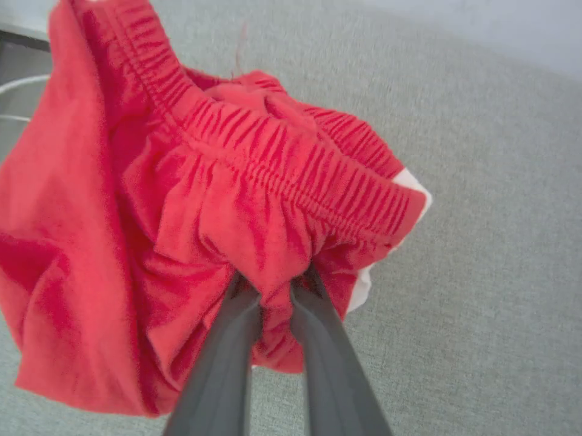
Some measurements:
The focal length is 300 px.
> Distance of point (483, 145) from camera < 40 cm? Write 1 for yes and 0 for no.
1
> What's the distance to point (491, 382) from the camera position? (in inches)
7.0
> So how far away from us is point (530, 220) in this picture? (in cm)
21.9
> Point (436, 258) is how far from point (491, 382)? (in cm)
8.3
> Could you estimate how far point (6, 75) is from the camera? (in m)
0.656
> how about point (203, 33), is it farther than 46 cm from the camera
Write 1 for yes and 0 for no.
0
